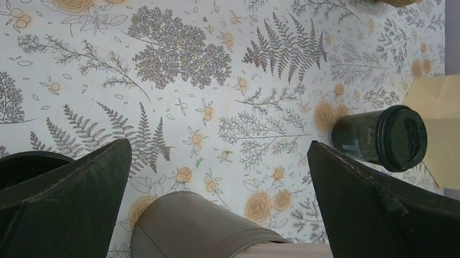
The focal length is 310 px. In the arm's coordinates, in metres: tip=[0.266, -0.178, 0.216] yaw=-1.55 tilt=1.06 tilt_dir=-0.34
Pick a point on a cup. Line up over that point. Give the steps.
Cup: at (387, 138)
Spot straight below the gripper: (119, 142)
Offset right in the image ≈ 0.300 m
Offset up in the image ≈ 0.005 m
Image right, in the arm's axes = (cos(yaw), sin(yaw)) = (cos(-1.55), sin(-1.55)) = (0.021, -1.000)
Image up, in the arm's axes = (-sin(yaw), cos(yaw)) = (1.000, 0.021)
Move = offset right * image right + offset up * image up = 0.300 * (0.021, -1.000) + 0.005 * (1.000, 0.021) = (0.011, -0.300) m
Goal = tip + move = (0.266, -0.178) + (0.011, -0.300) = (0.277, -0.478) m
Distance to move = sqrt(0.011^2 + (-0.300)^2) = 0.300 m
Already lined up (within 0.02 m)? 0.300 >= 0.02, so no
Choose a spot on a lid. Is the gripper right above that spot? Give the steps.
Lid: at (401, 126)
Spot straight below the gripper: (119, 142)
Offset right in the image ≈ 0.324 m
Offset up in the image ≈ 0.020 m
Image right, in the arm's axes = (cos(yaw), sin(yaw)) = (cos(-1.55), sin(-1.55)) = (0.021, -1.000)
Image up, in the arm's axes = (-sin(yaw), cos(yaw)) = (1.000, 0.021)
Move = offset right * image right + offset up * image up = 0.324 * (0.021, -1.000) + 0.020 * (1.000, 0.021) = (0.027, -0.324) m
Goal = tip + move = (0.266, -0.178) + (0.027, -0.324) = (0.293, -0.502) m
Distance to move = sqrt(0.027^2 + (-0.324)^2) = 0.325 m
Lined up (within 0.02 m)? 0.325 >= 0.02, so no
